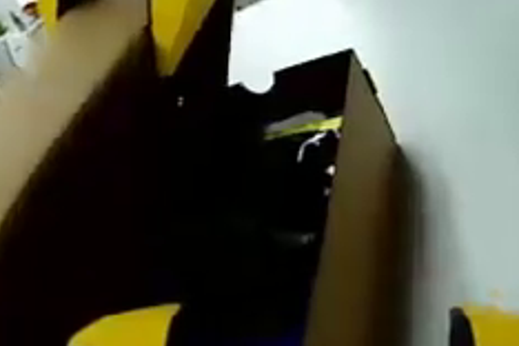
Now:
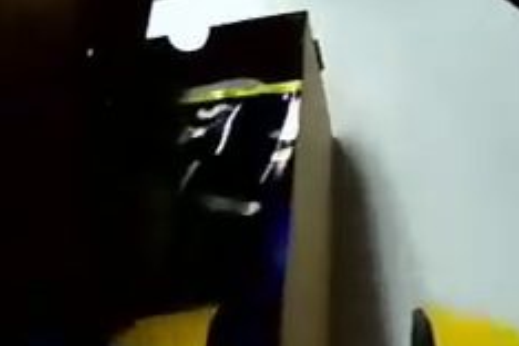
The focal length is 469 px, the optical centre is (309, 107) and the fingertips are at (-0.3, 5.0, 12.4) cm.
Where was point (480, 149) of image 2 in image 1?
out of view
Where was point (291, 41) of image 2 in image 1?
[340, 82]
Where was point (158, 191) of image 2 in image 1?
[245, 225]
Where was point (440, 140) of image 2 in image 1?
[488, 138]
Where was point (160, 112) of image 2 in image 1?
[246, 148]
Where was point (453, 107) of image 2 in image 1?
[503, 102]
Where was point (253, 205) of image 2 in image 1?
[307, 235]
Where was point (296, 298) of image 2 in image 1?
[325, 310]
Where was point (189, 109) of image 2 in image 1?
[269, 143]
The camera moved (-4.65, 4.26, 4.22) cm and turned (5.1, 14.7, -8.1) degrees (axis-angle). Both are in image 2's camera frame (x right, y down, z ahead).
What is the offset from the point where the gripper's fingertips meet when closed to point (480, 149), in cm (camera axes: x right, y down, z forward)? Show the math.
In image 1: out of view, so can't triangulate
Estimated depth ≈ 27.7 cm
Right of the camera ≈ 10.6 cm
Down from the camera ≈ 2.6 cm
Offset = (right, down, depth) - fingertips = (10.6, 2.6, 27.7) - (-0.3, 5.0, 12.4) = (10.9, -2.4, 15.3) cm
Between the fingers? no
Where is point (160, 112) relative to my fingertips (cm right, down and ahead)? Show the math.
In image 1: (246, 148)
Lens distortion: small
Corrected for the turn = (246, 148) rotated by (-5.1, -14.7, 8.1) degrees = (106, 176)
Disparity in y = 176 - 112 = 64 px
Pixels from centre = 176 - 107 = 69 px
Depth = (focal length * move down - pixels from centre * move ahead) / disparity = (469 * 4.26 - 69 * 4.22) / 64 = (1997.94 - 291.18) / 64 = 1706.76 / 64 = 26.7 cm
Right of the camera ≈ -8.8 cm
Down from the camera ≈ 0.3 cm
Offset = (right, down, depth) - fingertips = (-8.8, 0.3, 26.7) - (-0.3, 5.0, 12.4) = (-8.5, -4.7, 14.3) cm
Between the fingers? no
